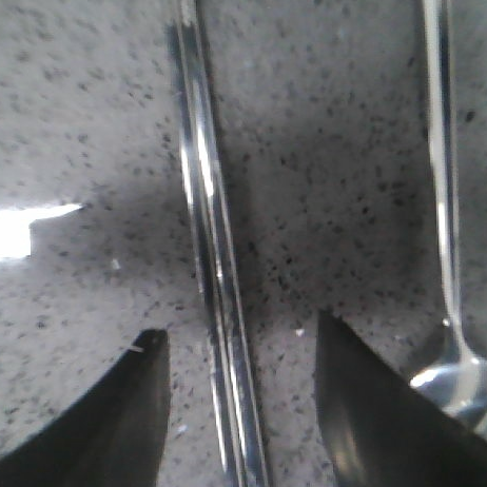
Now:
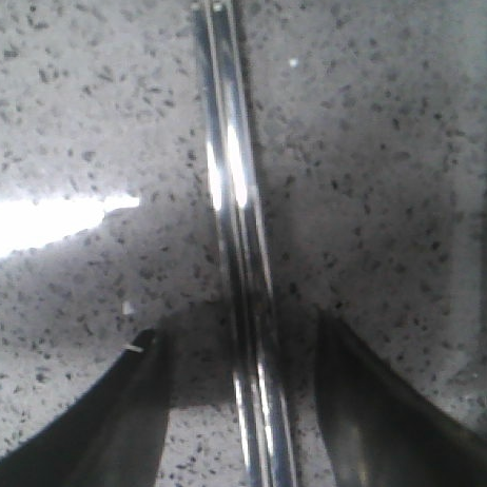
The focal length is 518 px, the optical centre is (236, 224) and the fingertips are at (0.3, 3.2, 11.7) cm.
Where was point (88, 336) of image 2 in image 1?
[81, 289]
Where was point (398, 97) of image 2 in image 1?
[331, 91]
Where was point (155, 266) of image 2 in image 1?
[137, 229]
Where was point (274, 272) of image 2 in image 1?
[235, 234]
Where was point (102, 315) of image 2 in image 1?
[93, 271]
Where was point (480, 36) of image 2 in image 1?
[393, 43]
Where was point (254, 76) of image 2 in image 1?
[216, 75]
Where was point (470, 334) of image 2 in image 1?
[398, 283]
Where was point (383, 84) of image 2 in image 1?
[318, 81]
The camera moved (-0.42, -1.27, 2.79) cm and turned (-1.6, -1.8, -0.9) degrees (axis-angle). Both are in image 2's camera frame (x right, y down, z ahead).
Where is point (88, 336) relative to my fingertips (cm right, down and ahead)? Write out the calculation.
Same point in image 1: (81, 289)
Lens distortion: small
Corrected for the turn = (81, 289) rotated by (1.6, 1.8, 0.9) degrees = (98, 272)
Shift in y = 272 - 336 = -64 px
Pixels from centre = 272 - 224 = 48 px
Depth = (focal length * move down - pixels from centre * move ahead) / shift = (518 * (-1.27) - 48 * 2.79) / (-64) = (-657.86 - 133.92) / (-64) = -791.78 / (-64) = 12.4 cm
Right of the camera = (x - centre x) * depth / focal length = (88 - 236) * 12.4 / 518 = -3.5 cm
Down from the camera = (y - centre y) * depth / focal length = (336 - 224) * 12.4 / 518 = 2.7 cm
From the fingertips = (right, down, depth) - fingertips = (-3.5, 2.7, 12.4) - (0.3, 3.2, 11.7) = (-3.8, -0.5, 0.7) cm
Between the fingers? maybe
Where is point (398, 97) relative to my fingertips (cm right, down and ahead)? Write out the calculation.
Same point in image 1: (331, 91)
Lens distortion: small
Corrected for the turn = (331, 91) rotated by (1.6, 1.8, 0.9) degrees = (351, 76)
Shift in x = 351 - 398 = -47 px
Pixels from centre = 351 - 236 = 115 px
Depth = (focal length * move right - pixels from centre * move ahead) / shift = (518 * (-0.42) - 115 * 2.79) / (-47) = (-217.56 - 320.85) / (-47) = -538.41 / (-47) = 11.5 cm
Right of the camera = (x - centre x) * depth / focal length = (398 - 236) * 11.5 / 518 = 3.6 cm
Down from the camera = (y - centre y) * depth / focal length = (97 - 224) * 11.5 / 518 = -2.8 cm
From the fingertips = (right, down, depth) - fingertips = (3.6, -2.8, 11.5) - (0.3, 3.2, 11.7) = (3.3, -6.0, -0.2) cm
Between the fingers? no
